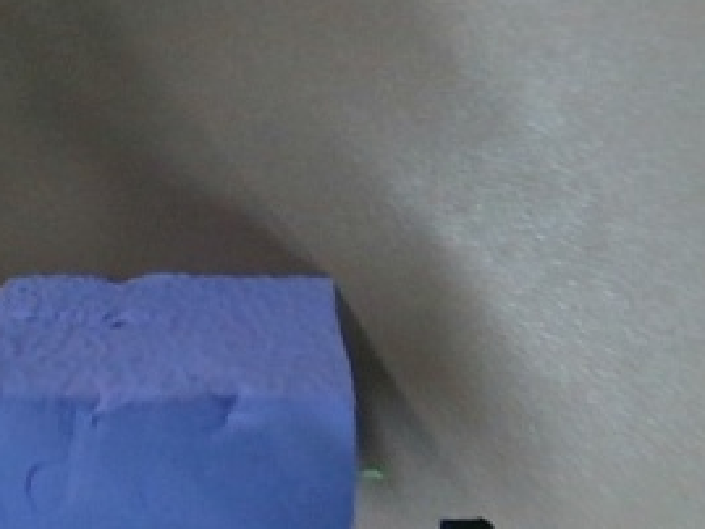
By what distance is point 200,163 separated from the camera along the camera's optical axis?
173 millimetres

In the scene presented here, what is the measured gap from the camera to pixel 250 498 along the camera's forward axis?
0.126 metres

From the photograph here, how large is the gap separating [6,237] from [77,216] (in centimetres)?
1.3

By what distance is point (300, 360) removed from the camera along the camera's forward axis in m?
0.139

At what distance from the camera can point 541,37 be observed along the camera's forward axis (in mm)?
172

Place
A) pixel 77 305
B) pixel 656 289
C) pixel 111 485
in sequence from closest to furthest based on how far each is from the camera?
pixel 111 485, pixel 77 305, pixel 656 289

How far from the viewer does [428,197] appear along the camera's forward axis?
17.7cm

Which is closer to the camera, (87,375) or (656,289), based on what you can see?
(87,375)

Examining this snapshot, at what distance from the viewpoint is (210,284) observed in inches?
6.79

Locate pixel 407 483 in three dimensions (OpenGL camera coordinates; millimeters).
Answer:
(9, -39, -189)

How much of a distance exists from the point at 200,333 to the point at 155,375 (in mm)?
18

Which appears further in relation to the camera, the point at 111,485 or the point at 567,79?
the point at 567,79

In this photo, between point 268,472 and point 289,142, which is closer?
point 268,472

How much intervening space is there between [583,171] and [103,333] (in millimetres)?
85

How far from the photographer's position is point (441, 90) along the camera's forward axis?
6.80 inches

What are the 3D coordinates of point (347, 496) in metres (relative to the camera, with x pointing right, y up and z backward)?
(-0.001, -0.028, -0.127)

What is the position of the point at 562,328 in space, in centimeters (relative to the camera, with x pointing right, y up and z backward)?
(3.5, -1.1, -18.3)

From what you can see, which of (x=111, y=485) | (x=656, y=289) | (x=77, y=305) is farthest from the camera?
(x=656, y=289)

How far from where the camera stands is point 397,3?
169 millimetres

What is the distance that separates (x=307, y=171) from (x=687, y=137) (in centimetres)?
6.4

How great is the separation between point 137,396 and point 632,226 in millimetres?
95

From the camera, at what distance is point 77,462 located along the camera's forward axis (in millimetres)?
125

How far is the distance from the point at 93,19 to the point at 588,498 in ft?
0.397
